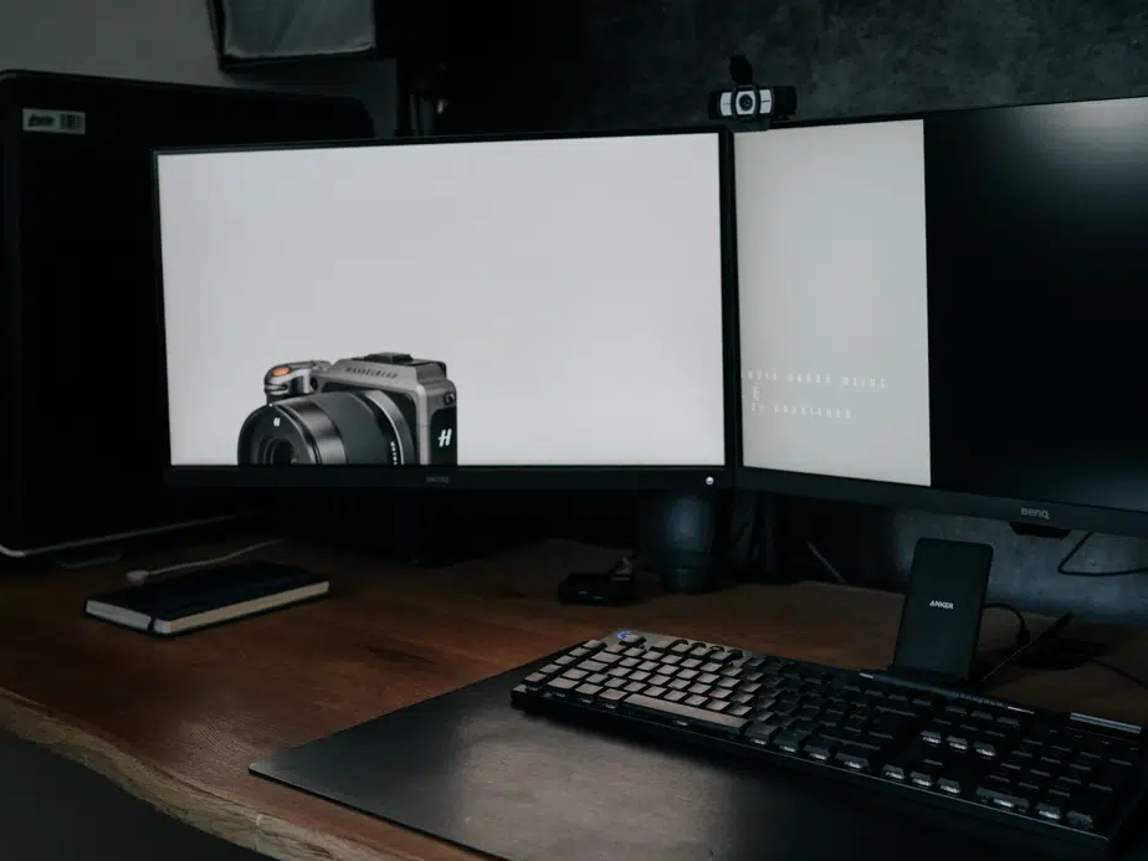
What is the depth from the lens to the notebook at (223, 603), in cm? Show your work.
Edge pixels: (108, 621), (312, 571)
Real span parallel to the image plane ≈ 19.7 cm
Apparent span = sqrt((312 - 108)^2 + (621 - 571)^2) = 210 px
Focal length ≈ 1400 px
Distance = focal length * real span / apparent span = 1400 * 19.7 / 210 = 131.3 cm
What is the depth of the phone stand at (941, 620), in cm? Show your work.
Edge pixels: (956, 540), (932, 682)
Real span parallel to the image plane ≈ 11.0 cm
Apparent span = sqrt((956 - 932)^2 + (682 - 540)^2) = 144 px
Distance = focal length * real span / apparent span = 1400 * 11.0 / 144 = 106.9 cm
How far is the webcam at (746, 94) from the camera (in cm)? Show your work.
Edge pixels: (708, 97), (797, 97)
Real span parallel to the image plane ≈ 7.9 cm
Apparent span = 797 - 708 = 89 px
Distance = focal length * real span / apparent span = 1400 * 7.9 / 89 = 124.3 cm
